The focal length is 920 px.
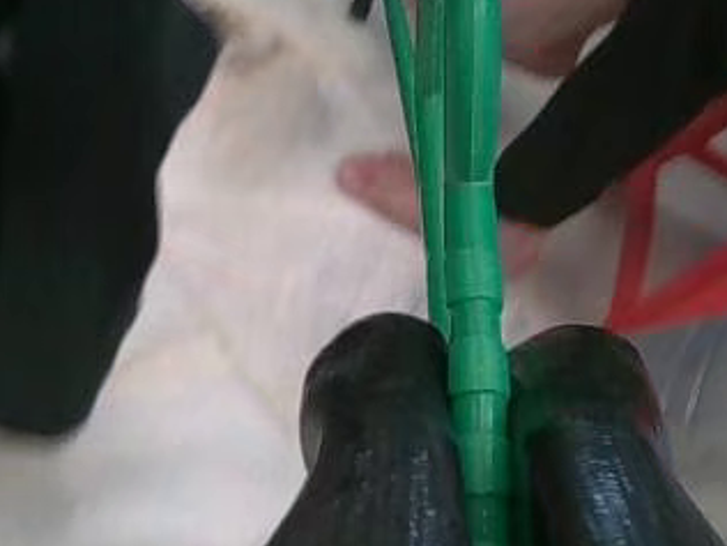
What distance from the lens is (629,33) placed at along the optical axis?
0.846 metres

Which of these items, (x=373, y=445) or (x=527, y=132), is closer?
(x=373, y=445)

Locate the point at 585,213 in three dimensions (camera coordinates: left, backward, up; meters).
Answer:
(-0.265, -1.103, 0.069)

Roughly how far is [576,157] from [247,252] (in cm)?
32.9

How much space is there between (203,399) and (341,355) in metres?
0.767

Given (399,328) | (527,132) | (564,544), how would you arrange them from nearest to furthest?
(564,544) < (399,328) < (527,132)

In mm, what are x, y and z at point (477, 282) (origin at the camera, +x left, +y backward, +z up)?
(-11, -87, -1)

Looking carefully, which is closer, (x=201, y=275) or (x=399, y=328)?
(x=399, y=328)

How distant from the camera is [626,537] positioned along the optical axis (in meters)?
0.062

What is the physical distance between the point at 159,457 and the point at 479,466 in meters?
0.760

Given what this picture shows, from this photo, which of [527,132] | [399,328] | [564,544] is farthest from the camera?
[527,132]

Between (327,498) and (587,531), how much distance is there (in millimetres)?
19

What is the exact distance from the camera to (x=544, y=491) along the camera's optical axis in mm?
68

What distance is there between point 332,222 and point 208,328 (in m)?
0.180

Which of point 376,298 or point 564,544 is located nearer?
point 564,544

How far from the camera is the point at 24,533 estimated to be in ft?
2.373

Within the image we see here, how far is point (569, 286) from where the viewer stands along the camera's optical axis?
104.2cm

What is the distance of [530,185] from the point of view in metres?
0.880

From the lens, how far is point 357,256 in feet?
3.119

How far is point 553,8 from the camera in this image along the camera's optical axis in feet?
3.028

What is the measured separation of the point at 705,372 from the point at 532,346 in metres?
0.270

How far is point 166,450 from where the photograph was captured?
0.802 metres

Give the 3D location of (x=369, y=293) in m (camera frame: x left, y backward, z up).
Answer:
(-0.006, -0.936, -0.023)
